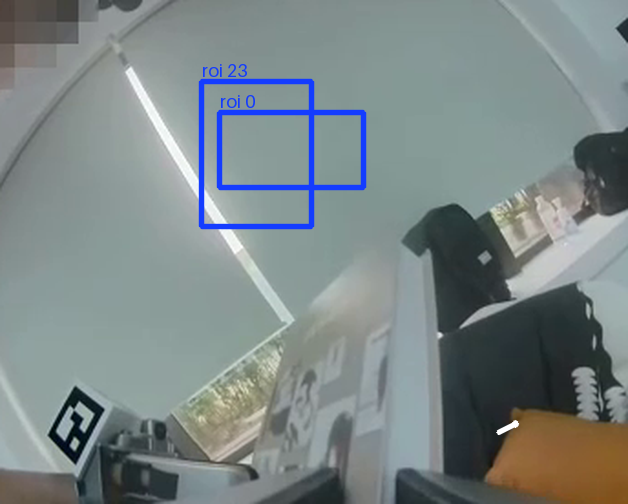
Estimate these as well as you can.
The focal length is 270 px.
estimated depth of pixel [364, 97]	1.055 m.
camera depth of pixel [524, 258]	1.011 m.
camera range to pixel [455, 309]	0.791 m.
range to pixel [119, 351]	1.043 m.
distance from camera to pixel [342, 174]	1.016 m.
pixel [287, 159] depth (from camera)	1.049 m.
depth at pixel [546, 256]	0.905 m.
